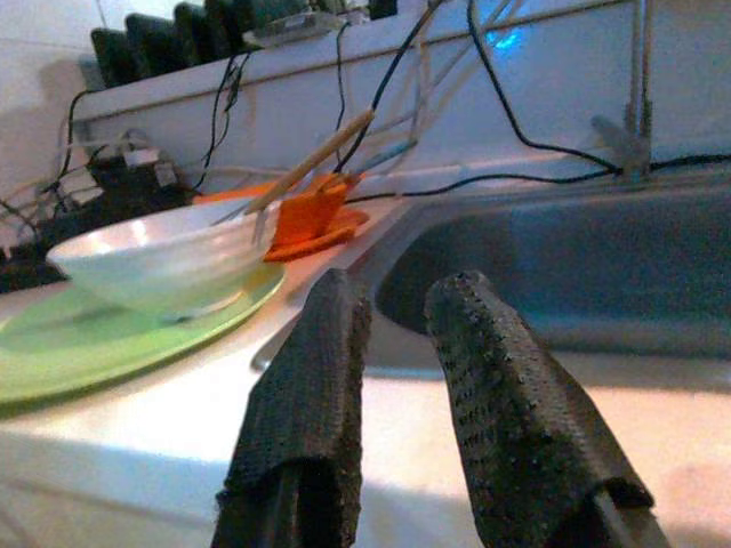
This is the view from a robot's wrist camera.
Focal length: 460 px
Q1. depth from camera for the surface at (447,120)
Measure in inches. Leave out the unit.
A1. 24.5

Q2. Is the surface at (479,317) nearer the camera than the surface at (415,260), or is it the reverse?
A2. surface at (479,317)

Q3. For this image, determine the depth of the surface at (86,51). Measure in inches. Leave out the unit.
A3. 33.5

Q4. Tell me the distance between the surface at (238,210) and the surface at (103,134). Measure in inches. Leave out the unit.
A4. 24.1

